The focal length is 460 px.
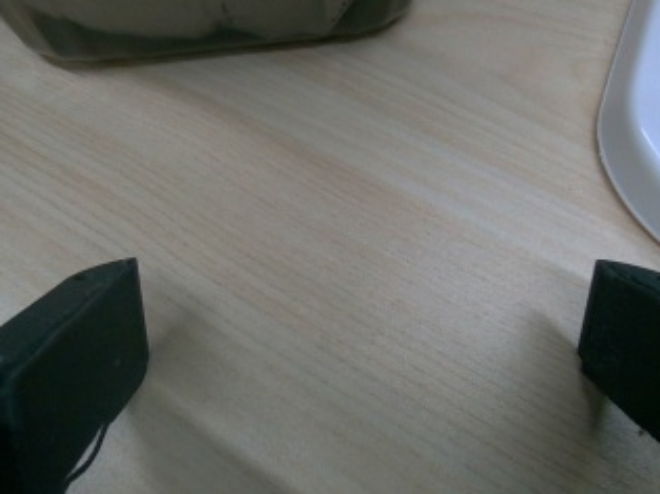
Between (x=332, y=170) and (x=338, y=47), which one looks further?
(x=338, y=47)

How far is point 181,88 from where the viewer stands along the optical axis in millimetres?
131

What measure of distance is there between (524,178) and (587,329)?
0.047m

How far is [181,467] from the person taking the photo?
8.6cm

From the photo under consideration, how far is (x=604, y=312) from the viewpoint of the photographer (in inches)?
3.05

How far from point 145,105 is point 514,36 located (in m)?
0.115

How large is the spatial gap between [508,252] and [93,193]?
0.340 feet

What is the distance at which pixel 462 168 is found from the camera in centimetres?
12.0

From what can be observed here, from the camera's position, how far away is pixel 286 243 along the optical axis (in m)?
0.109

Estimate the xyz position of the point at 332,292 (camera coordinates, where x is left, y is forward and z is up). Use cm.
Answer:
(0.0, 10.4, -1.0)

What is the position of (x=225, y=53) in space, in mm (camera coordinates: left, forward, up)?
(32, 138, 59)

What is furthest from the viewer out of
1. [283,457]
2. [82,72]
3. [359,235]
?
[82,72]

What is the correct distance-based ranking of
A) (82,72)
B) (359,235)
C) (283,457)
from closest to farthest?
(283,457), (359,235), (82,72)

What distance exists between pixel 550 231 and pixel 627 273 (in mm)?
39

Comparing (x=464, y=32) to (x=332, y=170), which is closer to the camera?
(x=332, y=170)

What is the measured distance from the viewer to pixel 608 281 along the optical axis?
76mm

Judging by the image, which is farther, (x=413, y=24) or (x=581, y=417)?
(x=413, y=24)

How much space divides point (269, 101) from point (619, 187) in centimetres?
9.6

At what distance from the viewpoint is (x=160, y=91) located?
0.428ft

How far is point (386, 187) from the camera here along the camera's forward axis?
117 millimetres

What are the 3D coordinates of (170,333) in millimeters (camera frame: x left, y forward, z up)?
(35, 98, -19)

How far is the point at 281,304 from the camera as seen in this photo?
10.2cm
